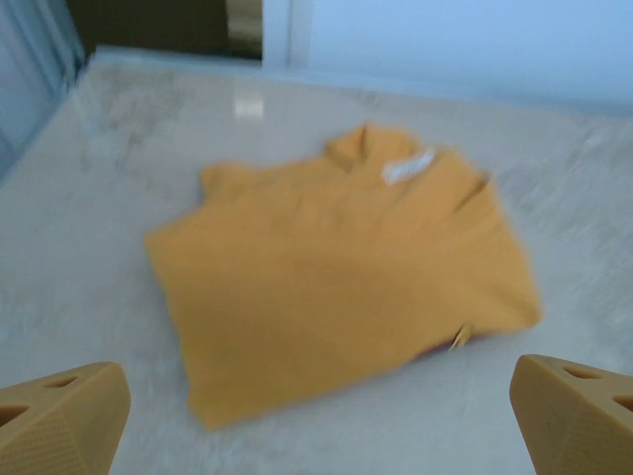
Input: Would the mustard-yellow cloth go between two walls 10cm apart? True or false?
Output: false
